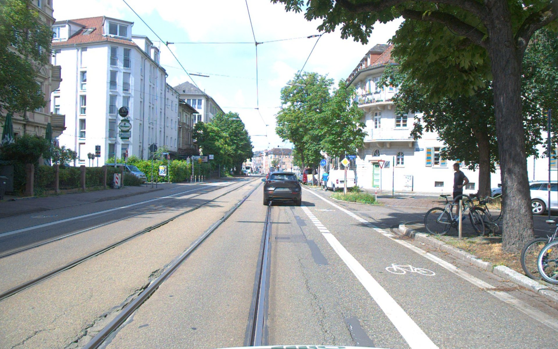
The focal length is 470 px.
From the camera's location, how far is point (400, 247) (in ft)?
34.1

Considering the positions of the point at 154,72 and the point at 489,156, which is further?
the point at 154,72

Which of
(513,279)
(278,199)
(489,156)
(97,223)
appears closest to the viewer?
(513,279)

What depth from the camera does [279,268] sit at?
767 cm

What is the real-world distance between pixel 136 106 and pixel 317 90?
75.1ft

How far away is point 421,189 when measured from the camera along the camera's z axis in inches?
1665

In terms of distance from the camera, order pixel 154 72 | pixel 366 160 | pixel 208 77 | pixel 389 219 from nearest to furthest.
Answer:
pixel 389 219, pixel 208 77, pixel 366 160, pixel 154 72

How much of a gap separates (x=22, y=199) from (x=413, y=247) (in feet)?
55.7

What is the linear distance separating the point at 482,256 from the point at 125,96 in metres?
52.8

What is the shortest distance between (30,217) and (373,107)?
116ft

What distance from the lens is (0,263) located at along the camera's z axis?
24.9ft

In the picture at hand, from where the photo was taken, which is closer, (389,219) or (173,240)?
(173,240)

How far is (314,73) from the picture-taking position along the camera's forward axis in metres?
54.7

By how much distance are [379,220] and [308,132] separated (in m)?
32.5

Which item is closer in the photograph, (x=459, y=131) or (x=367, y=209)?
(x=367, y=209)

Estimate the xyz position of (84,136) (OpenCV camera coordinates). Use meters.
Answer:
(-23.77, -4.03, 55.99)

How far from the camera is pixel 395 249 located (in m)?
10.1

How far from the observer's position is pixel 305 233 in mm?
11950

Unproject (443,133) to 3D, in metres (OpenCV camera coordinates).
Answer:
(7.94, -1.82, 23.29)

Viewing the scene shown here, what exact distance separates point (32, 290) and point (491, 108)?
2231cm

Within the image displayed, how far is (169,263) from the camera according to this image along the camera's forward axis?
7.81m

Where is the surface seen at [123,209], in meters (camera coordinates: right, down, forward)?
(-6.39, 1.42, 18.67)

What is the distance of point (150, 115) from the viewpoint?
64.4 meters
